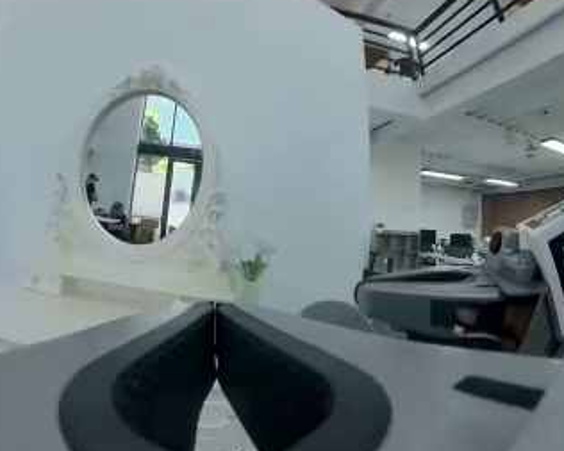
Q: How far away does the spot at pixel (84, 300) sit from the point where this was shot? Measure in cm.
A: 74.0 centimetres.
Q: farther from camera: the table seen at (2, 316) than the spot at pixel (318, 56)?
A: No.
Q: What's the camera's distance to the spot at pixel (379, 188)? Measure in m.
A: 4.647 metres.
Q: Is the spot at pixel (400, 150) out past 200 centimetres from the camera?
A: Yes.
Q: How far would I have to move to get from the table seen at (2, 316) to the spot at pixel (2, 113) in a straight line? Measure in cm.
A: 84.8 centimetres.
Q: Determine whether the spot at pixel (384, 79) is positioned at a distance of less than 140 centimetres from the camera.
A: No.
